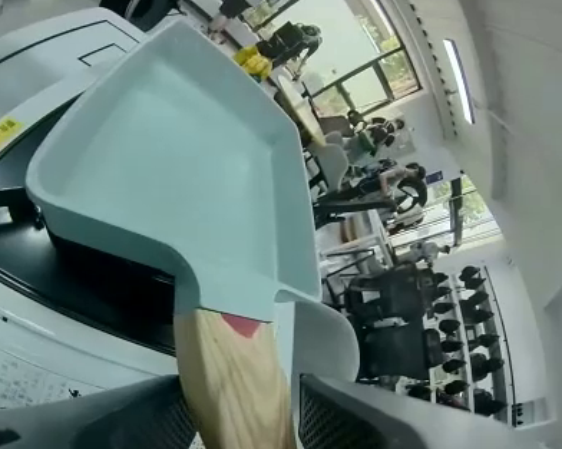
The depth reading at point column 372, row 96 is 4.20 metres.
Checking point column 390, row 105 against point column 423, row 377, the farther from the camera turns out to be point column 390, row 105.
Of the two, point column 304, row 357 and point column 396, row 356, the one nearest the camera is point column 304, row 357.
